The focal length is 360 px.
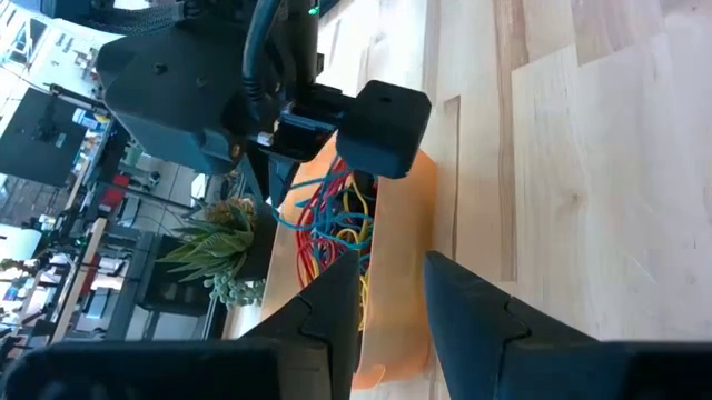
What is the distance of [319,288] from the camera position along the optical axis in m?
0.08

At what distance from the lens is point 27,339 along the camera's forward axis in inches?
98.19

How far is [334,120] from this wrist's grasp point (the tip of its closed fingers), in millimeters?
96

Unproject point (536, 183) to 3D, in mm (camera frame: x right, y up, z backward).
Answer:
(111, 12, -224)

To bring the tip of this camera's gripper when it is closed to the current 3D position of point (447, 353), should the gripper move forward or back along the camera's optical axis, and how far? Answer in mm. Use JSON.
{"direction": "back", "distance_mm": 25}

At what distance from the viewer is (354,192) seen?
29.3cm

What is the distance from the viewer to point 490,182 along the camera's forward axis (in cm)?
24.9

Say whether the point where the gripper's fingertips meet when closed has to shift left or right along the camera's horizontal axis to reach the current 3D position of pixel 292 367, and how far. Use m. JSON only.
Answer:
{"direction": "left", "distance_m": 0.017}

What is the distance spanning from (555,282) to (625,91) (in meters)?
0.12

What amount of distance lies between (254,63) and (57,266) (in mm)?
3364

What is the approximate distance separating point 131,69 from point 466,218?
210mm

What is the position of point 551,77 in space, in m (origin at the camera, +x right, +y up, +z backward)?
(0.128, 0.084, -0.239)

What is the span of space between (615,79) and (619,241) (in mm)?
97

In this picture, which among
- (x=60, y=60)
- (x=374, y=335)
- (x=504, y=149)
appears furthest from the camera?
(x=60, y=60)

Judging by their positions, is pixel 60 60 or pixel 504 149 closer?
pixel 504 149

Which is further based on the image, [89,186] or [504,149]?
[89,186]

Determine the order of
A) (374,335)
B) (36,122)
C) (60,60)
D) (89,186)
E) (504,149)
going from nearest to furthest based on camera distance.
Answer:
(374,335) < (504,149) < (36,122) < (89,186) < (60,60)

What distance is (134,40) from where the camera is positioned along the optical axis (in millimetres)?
149

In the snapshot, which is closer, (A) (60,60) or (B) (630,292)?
(B) (630,292)

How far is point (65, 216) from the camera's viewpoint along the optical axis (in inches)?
107.44

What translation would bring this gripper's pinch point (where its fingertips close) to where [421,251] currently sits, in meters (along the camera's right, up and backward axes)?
(0.034, -0.015, -0.147)

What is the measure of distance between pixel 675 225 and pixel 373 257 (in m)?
0.15

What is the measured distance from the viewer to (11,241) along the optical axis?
7.882 feet

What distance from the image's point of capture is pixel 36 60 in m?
3.81

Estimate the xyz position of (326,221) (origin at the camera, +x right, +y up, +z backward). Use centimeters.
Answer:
(-2.6, -1.5, -29.0)

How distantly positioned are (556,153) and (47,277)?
3.44m

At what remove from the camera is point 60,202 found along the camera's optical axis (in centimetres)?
280.6
